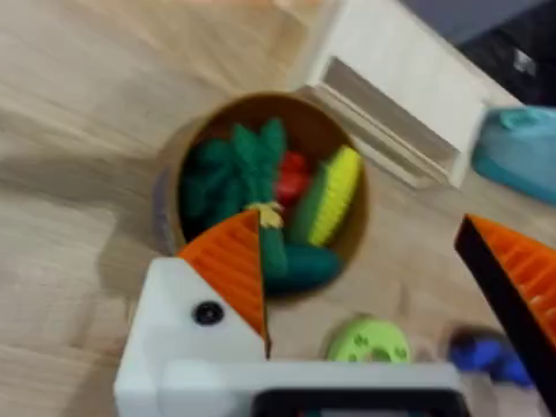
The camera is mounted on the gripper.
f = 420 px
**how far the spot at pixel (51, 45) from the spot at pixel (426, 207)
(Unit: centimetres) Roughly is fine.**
Roughly 38 cm in a straight line.

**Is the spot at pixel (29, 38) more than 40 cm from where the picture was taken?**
no

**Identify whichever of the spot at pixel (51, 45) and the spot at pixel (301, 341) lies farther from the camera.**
The spot at pixel (301, 341) is farther.

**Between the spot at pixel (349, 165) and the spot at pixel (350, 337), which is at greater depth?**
The spot at pixel (350, 337), it's more distant.

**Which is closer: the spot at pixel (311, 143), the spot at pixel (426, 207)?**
The spot at pixel (311, 143), I think.

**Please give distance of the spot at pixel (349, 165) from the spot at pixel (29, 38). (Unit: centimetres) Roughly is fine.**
Just about 23 cm.

